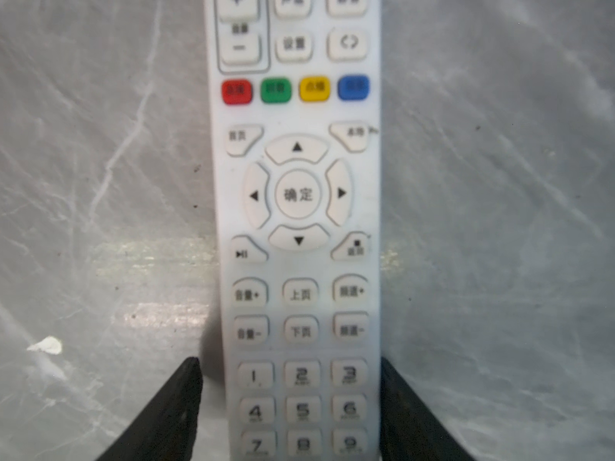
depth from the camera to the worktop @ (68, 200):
8.7 cm
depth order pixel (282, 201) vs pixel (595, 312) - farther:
Pixel (595, 312)
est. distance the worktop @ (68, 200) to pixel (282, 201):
8.0 cm
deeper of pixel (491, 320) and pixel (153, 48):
Pixel (491, 320)
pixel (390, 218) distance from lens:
9.5 cm
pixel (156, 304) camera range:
9.5 cm
